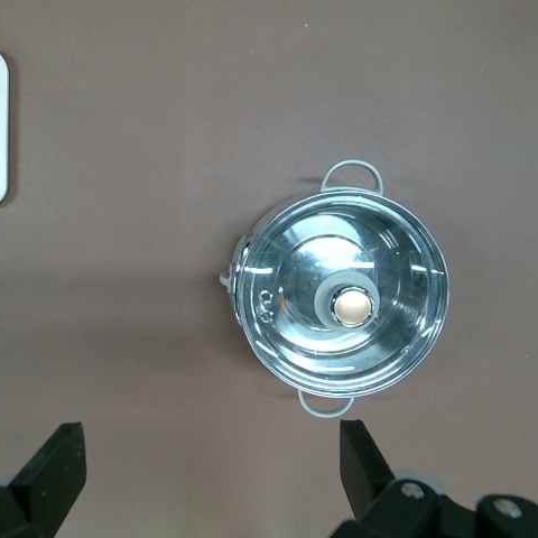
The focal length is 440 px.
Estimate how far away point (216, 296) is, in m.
0.635
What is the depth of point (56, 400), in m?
0.660
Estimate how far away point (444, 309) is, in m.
0.502
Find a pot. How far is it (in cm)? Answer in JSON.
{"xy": [334, 280], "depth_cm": 46.1}
